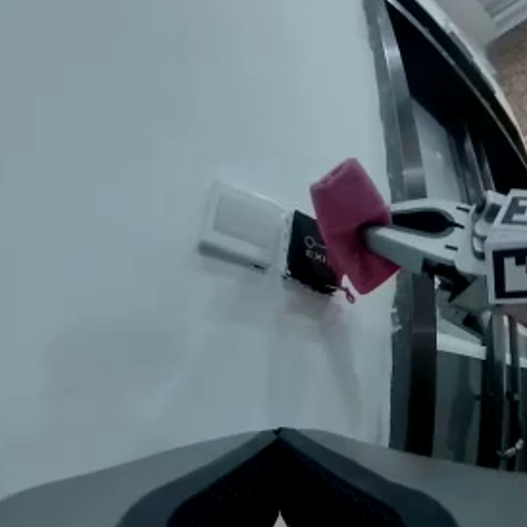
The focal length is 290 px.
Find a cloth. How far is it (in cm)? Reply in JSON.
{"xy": [349, 229], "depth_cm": 27.7}
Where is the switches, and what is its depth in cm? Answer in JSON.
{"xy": [237, 229], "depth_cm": 30.8}
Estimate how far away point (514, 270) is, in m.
0.183
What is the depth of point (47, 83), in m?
0.227
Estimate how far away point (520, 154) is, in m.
1.614
